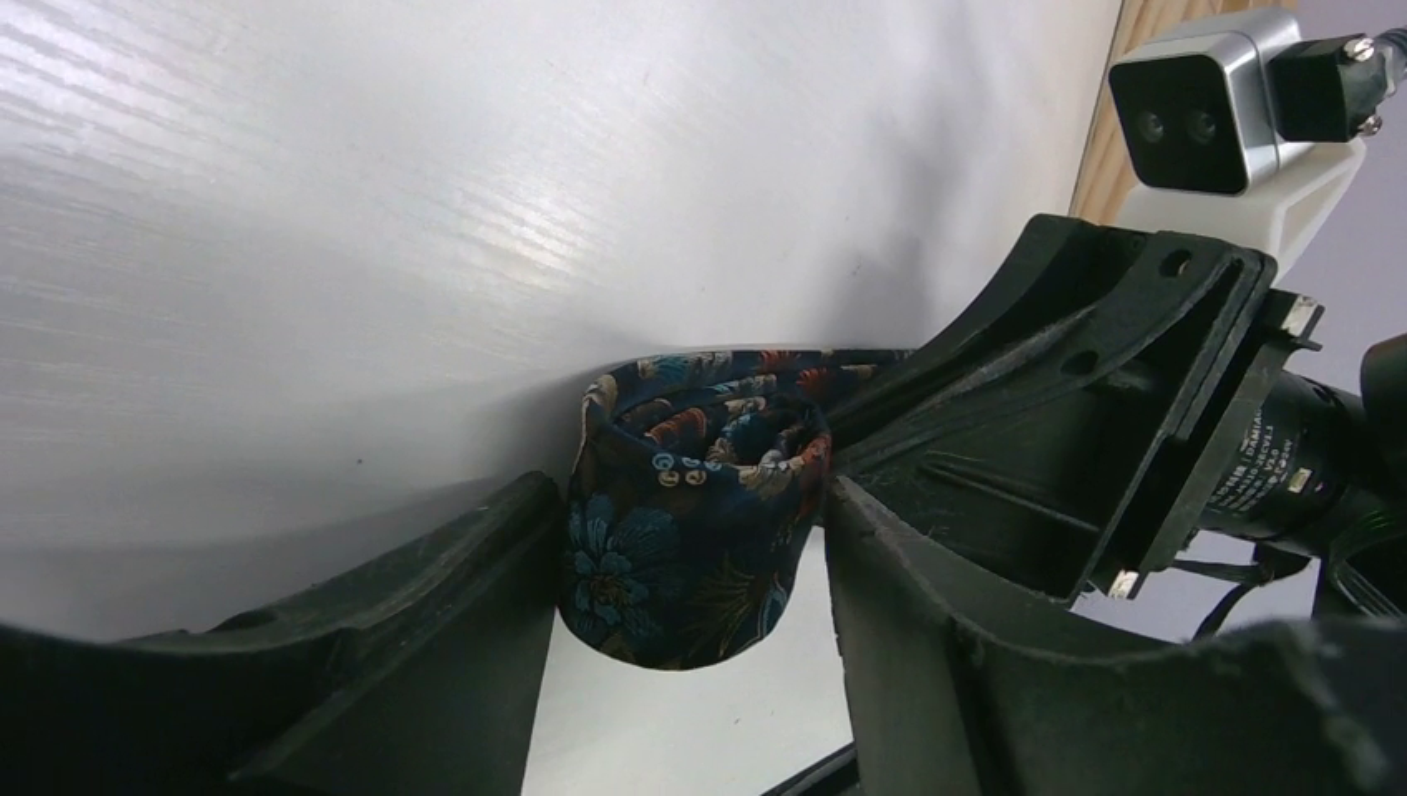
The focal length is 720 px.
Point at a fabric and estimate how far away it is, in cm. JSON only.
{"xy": [696, 490], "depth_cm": 12.2}
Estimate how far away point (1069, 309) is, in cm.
20.6
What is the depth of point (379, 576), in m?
0.090
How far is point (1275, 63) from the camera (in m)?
0.180
